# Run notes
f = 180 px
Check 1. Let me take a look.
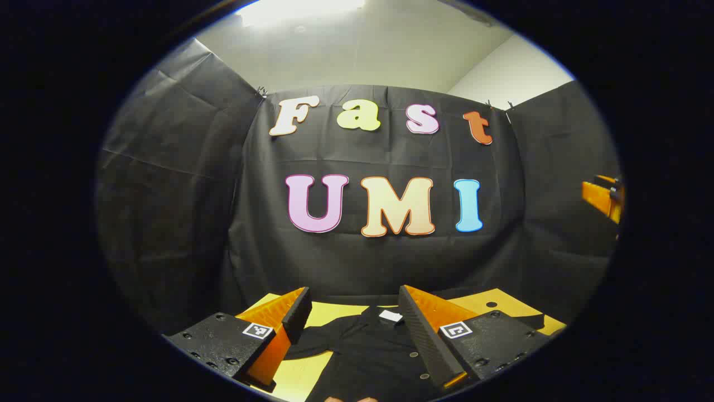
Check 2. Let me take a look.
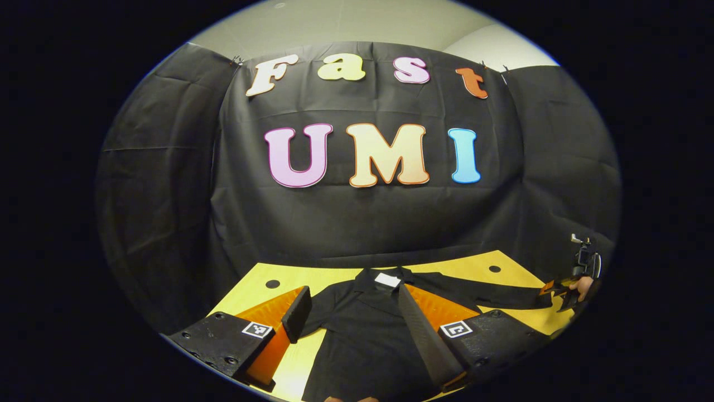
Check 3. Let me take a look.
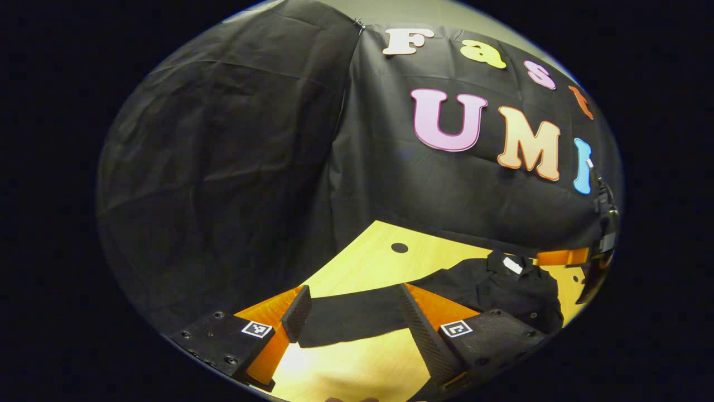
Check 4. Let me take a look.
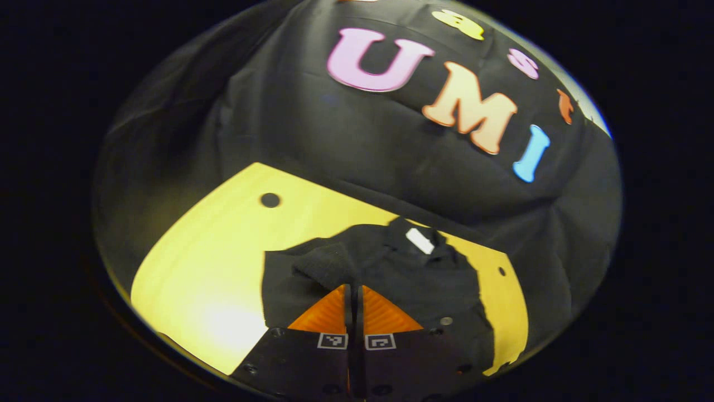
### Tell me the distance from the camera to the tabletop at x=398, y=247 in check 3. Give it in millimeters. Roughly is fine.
about 525 mm

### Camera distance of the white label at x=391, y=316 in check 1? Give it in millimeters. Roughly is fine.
about 523 mm

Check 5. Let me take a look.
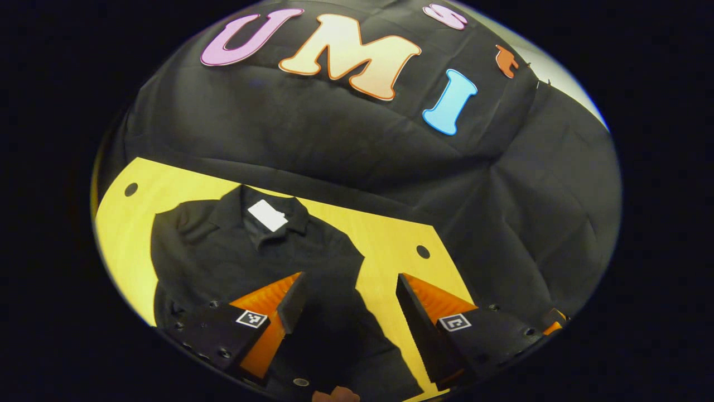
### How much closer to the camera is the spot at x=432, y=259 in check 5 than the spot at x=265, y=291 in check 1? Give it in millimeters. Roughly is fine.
306 mm

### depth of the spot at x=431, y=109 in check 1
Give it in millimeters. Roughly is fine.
about 855 mm

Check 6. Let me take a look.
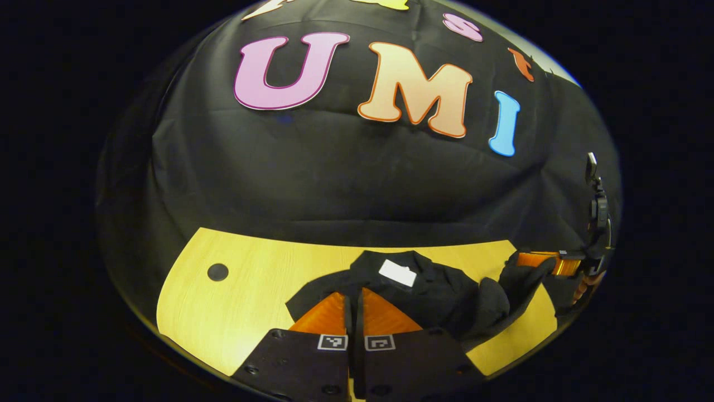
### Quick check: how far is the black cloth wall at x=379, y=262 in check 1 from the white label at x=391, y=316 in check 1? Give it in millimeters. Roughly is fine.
about 309 mm

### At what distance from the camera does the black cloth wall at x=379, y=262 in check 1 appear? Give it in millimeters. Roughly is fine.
about 788 mm

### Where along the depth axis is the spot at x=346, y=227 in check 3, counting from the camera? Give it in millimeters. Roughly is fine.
about 936 mm

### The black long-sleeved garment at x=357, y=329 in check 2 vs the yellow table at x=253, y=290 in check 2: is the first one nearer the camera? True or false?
true

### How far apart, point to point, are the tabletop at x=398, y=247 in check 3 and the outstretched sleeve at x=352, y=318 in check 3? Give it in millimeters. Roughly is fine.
about 307 mm

